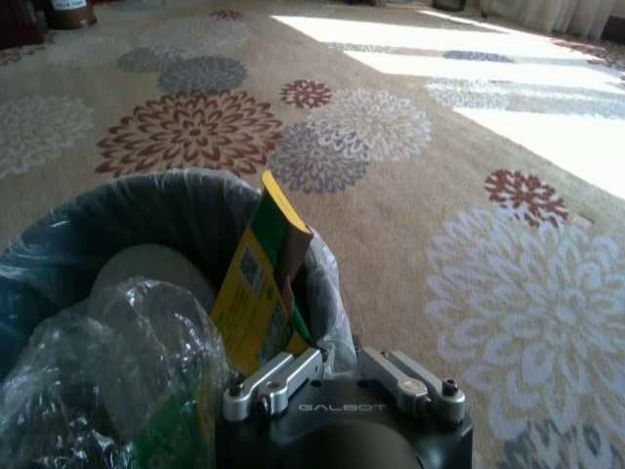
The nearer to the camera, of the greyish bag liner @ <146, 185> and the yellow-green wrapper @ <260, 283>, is the yellow-green wrapper.
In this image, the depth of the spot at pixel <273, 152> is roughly 984 mm.
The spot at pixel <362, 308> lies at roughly 639 mm from the camera.
